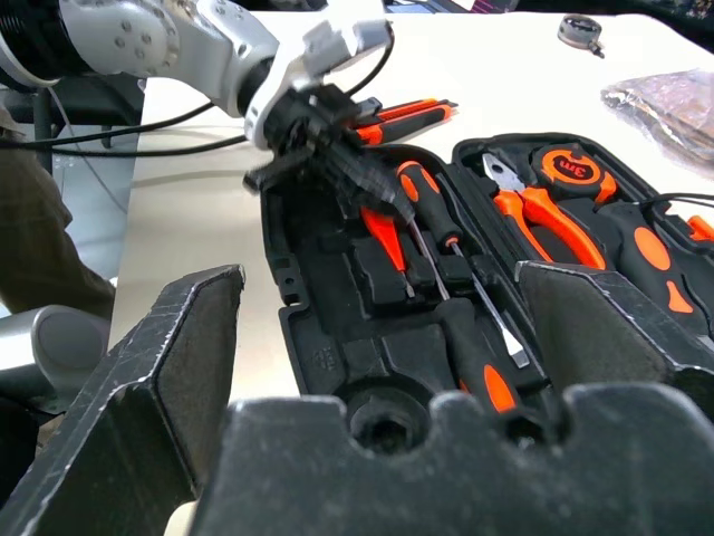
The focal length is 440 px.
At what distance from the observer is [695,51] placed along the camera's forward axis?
0.633 meters

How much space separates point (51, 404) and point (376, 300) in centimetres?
28.1

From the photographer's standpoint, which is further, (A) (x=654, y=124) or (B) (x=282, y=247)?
(A) (x=654, y=124)

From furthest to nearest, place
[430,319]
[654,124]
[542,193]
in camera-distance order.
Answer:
[654,124] → [542,193] → [430,319]

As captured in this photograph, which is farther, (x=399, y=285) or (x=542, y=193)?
(x=542, y=193)

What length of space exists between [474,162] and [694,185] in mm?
200

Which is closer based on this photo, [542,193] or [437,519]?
[437,519]

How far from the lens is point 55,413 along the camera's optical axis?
1.147 feet

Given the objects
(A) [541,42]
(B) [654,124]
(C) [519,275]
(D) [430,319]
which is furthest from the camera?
(A) [541,42]

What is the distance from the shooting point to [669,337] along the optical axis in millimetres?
61

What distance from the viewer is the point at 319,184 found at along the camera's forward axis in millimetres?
308

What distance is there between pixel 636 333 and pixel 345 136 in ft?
0.822

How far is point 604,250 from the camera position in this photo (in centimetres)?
28.4

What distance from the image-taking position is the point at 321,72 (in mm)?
273

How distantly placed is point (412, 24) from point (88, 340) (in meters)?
0.562

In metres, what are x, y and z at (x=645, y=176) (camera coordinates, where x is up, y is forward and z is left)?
(0.080, 0.384, -0.259)

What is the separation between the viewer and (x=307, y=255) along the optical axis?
27.7 cm

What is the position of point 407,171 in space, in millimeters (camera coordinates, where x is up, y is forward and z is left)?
(71, 324, -42)

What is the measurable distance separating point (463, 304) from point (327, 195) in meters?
0.126

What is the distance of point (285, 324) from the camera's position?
22.3 cm

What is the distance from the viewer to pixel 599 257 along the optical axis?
0.276 metres

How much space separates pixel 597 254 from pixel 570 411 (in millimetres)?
263

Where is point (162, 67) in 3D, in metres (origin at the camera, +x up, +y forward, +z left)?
(0.132, 0.288, 0.125)
